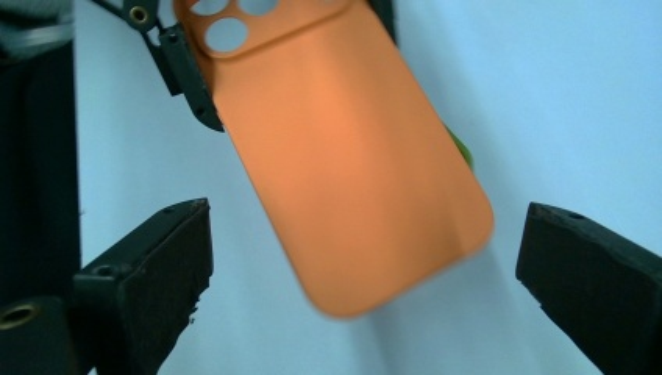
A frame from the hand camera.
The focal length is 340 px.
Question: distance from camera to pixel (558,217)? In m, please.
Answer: Looks like 0.080m.

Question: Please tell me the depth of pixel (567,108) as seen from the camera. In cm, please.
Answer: The camera is 23.7cm from pixel (567,108).

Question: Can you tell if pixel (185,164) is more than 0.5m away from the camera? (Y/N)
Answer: N

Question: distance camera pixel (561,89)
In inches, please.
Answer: About 9.5in from the camera.

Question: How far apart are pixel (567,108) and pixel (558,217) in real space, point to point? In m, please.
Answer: The distance is about 0.203m.

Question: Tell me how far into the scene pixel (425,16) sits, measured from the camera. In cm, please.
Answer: It's roughly 26.2cm from the lens.

